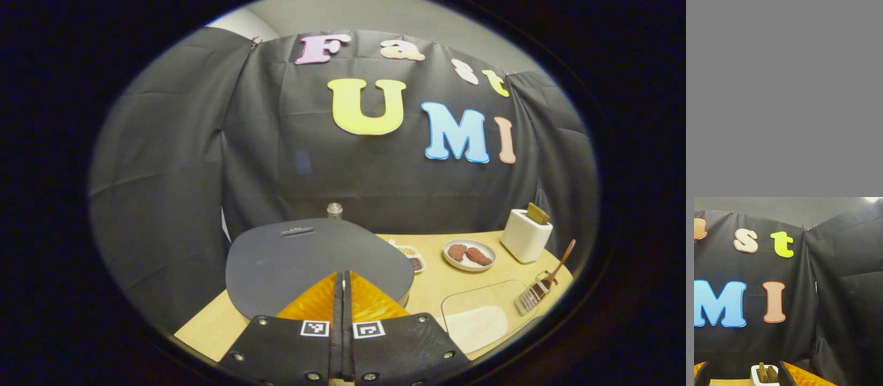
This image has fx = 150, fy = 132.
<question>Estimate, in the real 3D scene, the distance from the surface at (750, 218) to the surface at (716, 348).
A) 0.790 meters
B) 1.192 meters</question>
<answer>B</answer>
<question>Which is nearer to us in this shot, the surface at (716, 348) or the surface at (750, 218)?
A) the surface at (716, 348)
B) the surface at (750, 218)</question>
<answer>A</answer>
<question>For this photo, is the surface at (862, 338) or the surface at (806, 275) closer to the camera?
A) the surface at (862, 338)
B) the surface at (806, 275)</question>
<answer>A</answer>
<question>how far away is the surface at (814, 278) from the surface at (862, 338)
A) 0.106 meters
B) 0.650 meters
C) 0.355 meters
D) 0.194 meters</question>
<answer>B</answer>
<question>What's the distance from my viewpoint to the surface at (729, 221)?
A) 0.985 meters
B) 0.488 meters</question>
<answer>A</answer>
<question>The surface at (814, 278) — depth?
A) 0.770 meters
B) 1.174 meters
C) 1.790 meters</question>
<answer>B</answer>
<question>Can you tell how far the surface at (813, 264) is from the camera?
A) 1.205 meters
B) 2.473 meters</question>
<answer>A</answer>
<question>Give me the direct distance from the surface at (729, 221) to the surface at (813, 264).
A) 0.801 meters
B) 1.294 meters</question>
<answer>A</answer>
